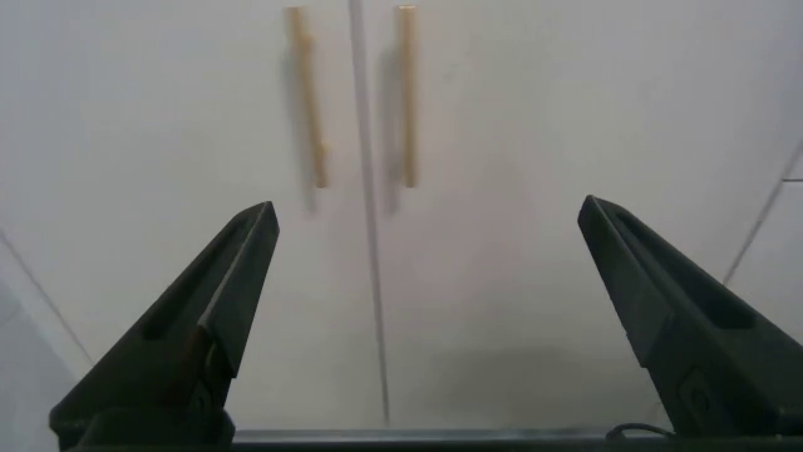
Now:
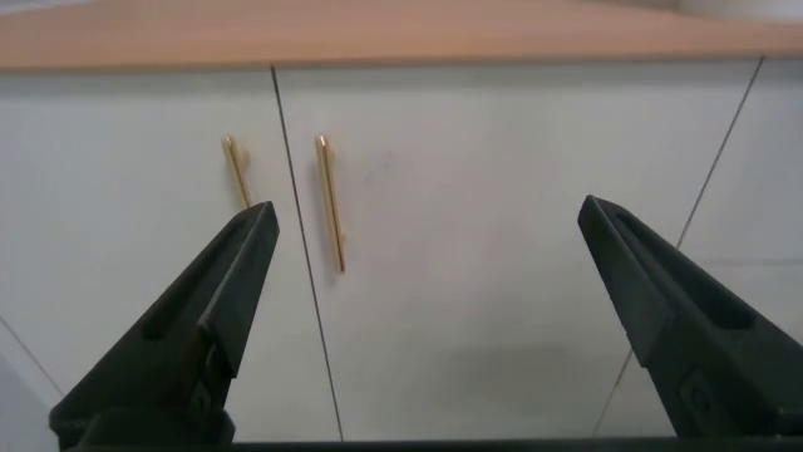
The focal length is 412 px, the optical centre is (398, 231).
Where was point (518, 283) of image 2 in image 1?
[583, 271]
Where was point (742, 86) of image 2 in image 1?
out of view
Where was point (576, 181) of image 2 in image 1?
[652, 168]
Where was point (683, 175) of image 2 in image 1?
[757, 161]
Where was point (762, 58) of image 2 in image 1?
out of view
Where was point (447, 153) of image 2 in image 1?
[529, 140]
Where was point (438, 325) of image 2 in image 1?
[498, 316]
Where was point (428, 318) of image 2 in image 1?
[489, 308]
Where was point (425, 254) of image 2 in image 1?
[495, 242]
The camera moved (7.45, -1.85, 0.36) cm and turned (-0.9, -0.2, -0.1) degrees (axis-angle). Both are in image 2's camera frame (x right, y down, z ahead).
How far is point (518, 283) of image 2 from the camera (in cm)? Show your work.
Same point in image 1: (583, 271)
Lens distortion: small
With the camera's turn undone = (583, 271) rotated by (0.9, 0.2, 0.1) degrees = (584, 265)
Shift in x = 584 - 518 = 66 px
Pixels from centre = 584 - 398 = 186 px
Depth = (focal length * move right - pixels from centre * move ahead) / shift = (412 * 7.45 - 186 * 0.36) / 66 = (3069.4 - 66.96) / 66 = 3002.44 / 66 = 45.5 cm
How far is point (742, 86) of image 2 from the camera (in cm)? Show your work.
Same point in image 1: out of view, so can't triangulate
Depth ~ 32.2 cm
